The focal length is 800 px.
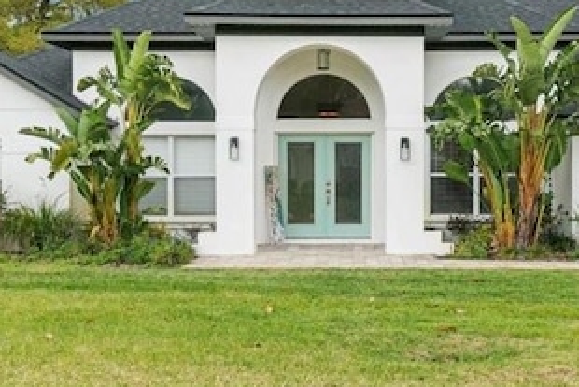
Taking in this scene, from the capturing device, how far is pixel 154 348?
7991 mm

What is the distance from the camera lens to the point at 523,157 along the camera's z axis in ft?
49.3

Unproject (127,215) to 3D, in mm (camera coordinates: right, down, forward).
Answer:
(-3116, 428, 16094)

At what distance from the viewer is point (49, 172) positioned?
54.7ft

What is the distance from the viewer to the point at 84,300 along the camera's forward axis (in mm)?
10935

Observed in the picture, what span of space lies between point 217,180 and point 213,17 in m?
3.20

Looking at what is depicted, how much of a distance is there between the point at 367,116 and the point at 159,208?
16.5 ft

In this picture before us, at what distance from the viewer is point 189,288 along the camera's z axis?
1181cm

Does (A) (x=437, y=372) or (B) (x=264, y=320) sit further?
(B) (x=264, y=320)

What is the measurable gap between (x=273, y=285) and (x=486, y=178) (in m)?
5.51

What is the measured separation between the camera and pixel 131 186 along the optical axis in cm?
1595

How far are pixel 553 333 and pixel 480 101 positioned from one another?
7.51 metres

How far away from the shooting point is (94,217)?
15817 mm

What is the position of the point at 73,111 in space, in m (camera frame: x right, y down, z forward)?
(-4.37, -1.69, 16.90)

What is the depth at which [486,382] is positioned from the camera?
21.6ft

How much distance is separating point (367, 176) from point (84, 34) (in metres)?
6.90

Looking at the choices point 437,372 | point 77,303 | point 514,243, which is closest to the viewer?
point 437,372

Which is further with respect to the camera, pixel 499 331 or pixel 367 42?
pixel 367 42

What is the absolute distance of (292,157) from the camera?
60.0 feet

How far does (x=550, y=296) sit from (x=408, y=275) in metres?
2.70

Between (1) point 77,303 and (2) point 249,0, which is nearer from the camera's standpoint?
(1) point 77,303

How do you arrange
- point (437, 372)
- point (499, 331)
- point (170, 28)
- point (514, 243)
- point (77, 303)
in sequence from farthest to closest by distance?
point (170, 28)
point (514, 243)
point (77, 303)
point (499, 331)
point (437, 372)

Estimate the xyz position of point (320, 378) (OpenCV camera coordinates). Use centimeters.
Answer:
(27, 154, 676)
